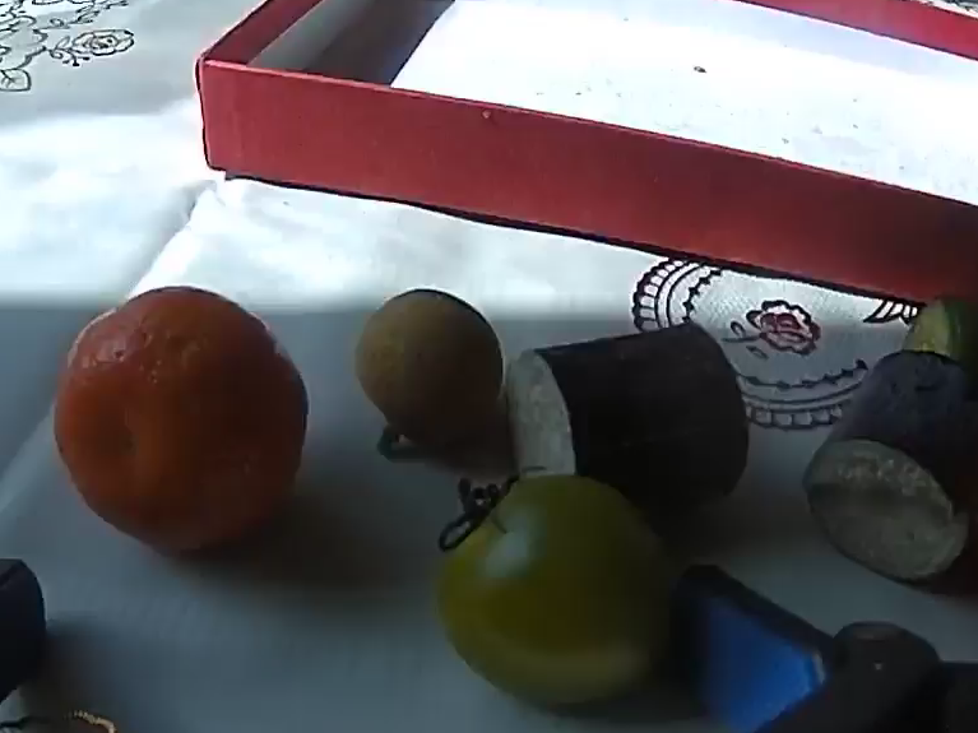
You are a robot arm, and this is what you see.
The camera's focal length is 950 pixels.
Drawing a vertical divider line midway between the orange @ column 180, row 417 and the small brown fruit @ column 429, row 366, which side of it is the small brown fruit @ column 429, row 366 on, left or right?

right

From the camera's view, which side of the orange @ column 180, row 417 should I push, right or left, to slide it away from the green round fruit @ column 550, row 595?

right

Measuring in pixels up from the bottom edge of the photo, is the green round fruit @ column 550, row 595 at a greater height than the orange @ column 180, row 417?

no

